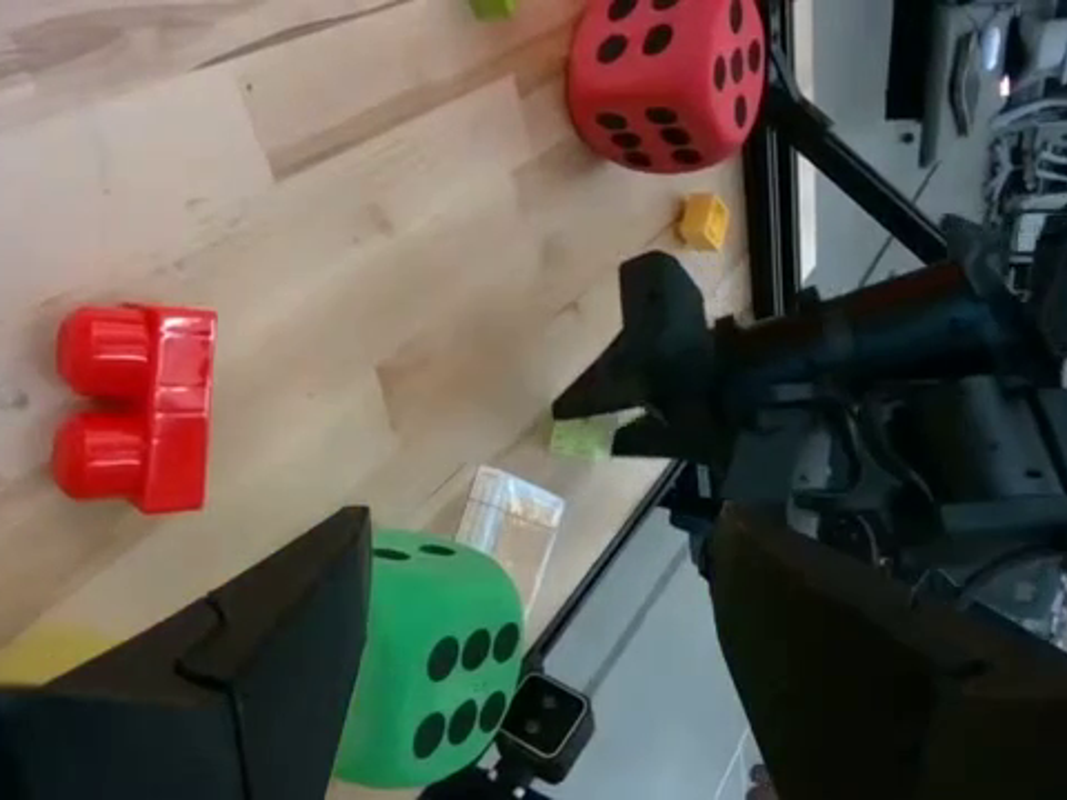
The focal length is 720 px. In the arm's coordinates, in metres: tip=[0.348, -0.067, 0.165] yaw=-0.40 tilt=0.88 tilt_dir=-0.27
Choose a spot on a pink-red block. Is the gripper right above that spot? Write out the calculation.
Pink-red block: pixel (138, 405)
Where the gripper would land: (94, 388)
Gap right in the picture ≈ 0.010 m
Gap up in the picture ≈ -0.006 m
Picture right, in the arm's axes = (cos(yaw), sin(yaw)) = (cos(-0.40), sin(-0.40)) = (0.921, -0.389)
Picture up, in the arm's axes = (-sin(yaw), cos(yaw)) = (0.389, 0.921)
Move = gap right × picture right + gap up × picture up = 0.010 × (0.921, -0.389) + (-0.006) × (0.389, 0.921) = (0.007, -0.009) m
New position = tip + move = (0.348, -0.067) + (0.007, -0.009) = (0.355, -0.076) m
Length of the move = √(0.007² + (-0.009)²) = 0.011 m
Lined up (within 0.02 m)? 0.011 < 0.02, so yes
